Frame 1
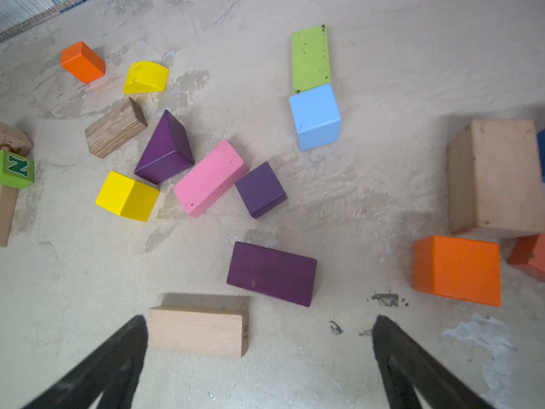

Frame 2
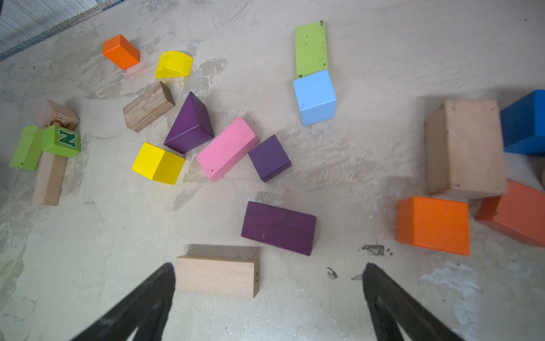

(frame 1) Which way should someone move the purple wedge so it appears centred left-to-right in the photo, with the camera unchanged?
Right
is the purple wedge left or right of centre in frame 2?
Left
